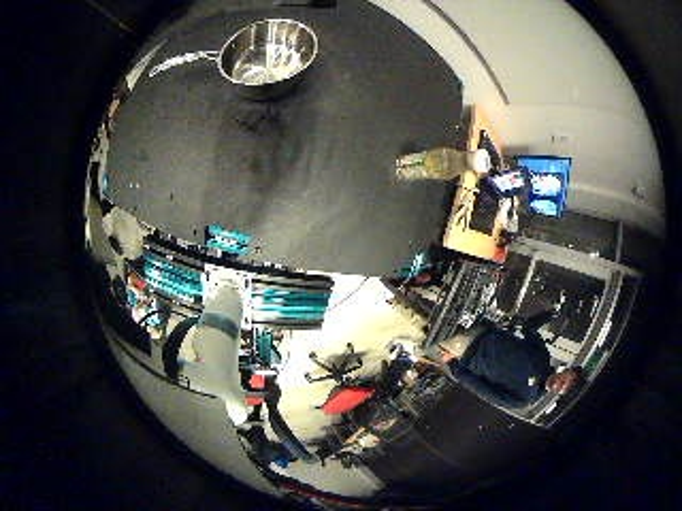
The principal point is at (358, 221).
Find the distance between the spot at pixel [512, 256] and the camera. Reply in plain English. The estimated depth of the spot at pixel [512, 256] from the camera is 2088 mm.
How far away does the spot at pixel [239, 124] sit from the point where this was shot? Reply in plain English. In this image, the depth of the spot at pixel [239, 124] is roughly 230 mm.
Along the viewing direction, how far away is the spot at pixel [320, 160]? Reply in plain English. The spot at pixel [320, 160] appears at a camera distance of 323 mm.
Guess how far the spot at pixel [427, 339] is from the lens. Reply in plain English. From the viewpoint of this photo, the spot at pixel [427, 339] is 577 mm away.
